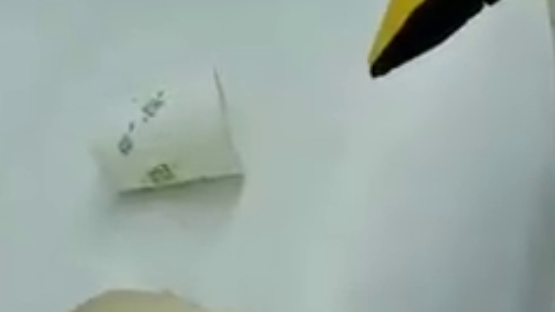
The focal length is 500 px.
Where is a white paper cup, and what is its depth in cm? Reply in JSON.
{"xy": [167, 139], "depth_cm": 28.8}
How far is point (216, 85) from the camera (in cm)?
28.7
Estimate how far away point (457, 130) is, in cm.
34.0
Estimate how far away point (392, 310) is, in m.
0.267
